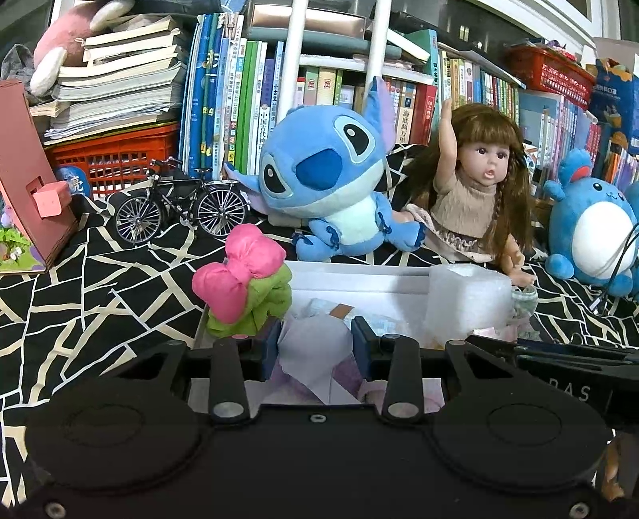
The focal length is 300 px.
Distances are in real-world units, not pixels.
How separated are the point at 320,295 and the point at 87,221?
35.4 cm

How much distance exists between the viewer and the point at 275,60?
1.129 ft

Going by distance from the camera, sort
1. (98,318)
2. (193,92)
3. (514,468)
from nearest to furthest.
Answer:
(514,468) < (98,318) < (193,92)

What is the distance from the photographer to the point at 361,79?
0.384m

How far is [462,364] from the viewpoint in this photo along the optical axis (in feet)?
0.246

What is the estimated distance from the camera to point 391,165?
41.9 centimetres

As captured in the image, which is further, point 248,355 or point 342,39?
point 342,39

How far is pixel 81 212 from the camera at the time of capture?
329 mm

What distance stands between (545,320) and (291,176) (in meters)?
0.352

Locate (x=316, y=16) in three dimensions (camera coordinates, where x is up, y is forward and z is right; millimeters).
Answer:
(339, 330, -2)

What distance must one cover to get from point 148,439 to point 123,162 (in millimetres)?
407

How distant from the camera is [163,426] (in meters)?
0.047

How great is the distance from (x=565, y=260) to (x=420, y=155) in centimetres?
31.0

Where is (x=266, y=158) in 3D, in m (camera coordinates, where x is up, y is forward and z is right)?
(0.101, 0.310, -0.055)

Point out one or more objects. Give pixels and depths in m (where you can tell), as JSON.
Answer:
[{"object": "blue round plush", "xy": [587, 228]}, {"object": "pale lilac cloth", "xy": [312, 351]}, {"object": "red basket", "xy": [116, 159], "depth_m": 0.334}, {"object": "pink toy house", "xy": [23, 180]}, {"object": "doll", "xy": [480, 200], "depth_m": 0.359}, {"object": "model bicycle", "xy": [180, 208], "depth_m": 0.362}]

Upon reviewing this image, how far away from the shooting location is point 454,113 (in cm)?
34.1

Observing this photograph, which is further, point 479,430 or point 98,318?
point 98,318

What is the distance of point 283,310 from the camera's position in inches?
8.75
